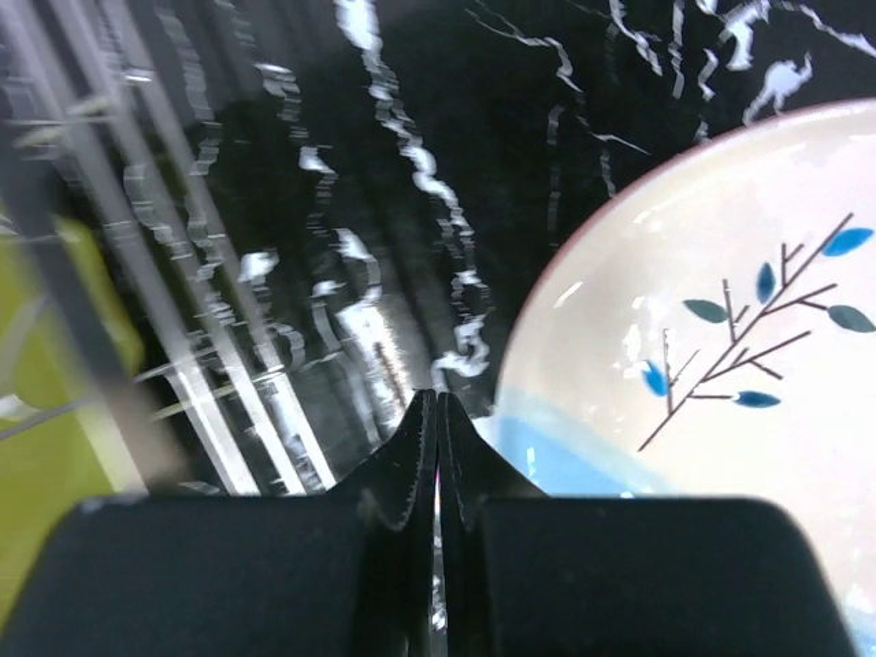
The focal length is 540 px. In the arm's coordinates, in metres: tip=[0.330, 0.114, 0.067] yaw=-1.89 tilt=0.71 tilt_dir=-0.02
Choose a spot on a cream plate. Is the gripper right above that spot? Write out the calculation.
Cream plate: at (691, 355)
Going straight down, the gripper lands at: (474, 358)
Gap right in the image ≈ 0.073 m
Gap up in the image ≈ 0.007 m
Image right, in the arm's axes = (cos(yaw), sin(yaw)) = (cos(-1.89), sin(-1.89)) = (-0.314, -0.949)
Image up, in the arm's axes = (-sin(yaw), cos(yaw)) = (0.949, -0.314)
Move = gap right × image right + gap up × image up = 0.073 × (-0.314, -0.949) + 0.007 × (0.949, -0.314) = (-0.016, -0.071) m
New position = tip + move = (0.330, 0.114) + (-0.016, -0.071) = (0.314, 0.043) m
Length of the move = √((-0.016)² + (-0.071)²) = 0.073 m
Lined up (within 0.02 m)? 0.073 ≥ 0.02, so no
